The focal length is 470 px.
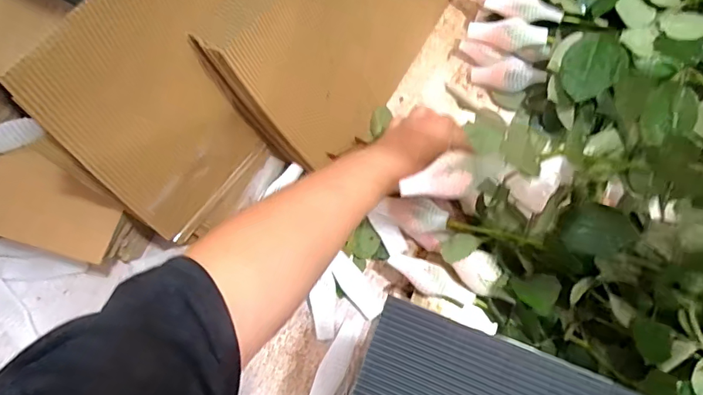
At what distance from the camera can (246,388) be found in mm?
461

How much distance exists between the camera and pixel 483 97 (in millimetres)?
562

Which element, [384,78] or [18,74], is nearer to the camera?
[18,74]

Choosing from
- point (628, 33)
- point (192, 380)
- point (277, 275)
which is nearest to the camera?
point (192, 380)

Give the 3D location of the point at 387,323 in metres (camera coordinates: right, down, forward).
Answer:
(0.021, 0.073, 0.271)

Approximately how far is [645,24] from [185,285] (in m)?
0.515

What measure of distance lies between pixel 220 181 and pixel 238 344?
0.707 ft

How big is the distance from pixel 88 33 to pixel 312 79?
0.216 meters

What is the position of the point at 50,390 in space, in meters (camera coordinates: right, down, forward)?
(-0.123, 0.079, 0.191)

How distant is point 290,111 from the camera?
450 millimetres

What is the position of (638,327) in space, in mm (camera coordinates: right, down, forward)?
(235, 106, 383)

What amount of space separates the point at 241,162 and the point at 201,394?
0.274m

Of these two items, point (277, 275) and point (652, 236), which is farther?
point (652, 236)

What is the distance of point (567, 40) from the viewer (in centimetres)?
48.8

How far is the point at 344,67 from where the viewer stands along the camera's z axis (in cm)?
49.4

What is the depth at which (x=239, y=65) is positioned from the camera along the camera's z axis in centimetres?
38.3

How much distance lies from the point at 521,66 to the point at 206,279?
0.421m

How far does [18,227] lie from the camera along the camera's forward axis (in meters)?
0.432

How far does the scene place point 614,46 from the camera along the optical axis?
46.4cm

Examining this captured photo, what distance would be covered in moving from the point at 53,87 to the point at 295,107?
0.702 ft

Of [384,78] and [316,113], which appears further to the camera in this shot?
[384,78]

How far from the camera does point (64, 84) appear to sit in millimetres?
287

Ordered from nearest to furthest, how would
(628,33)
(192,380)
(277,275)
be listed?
(192,380) → (277,275) → (628,33)
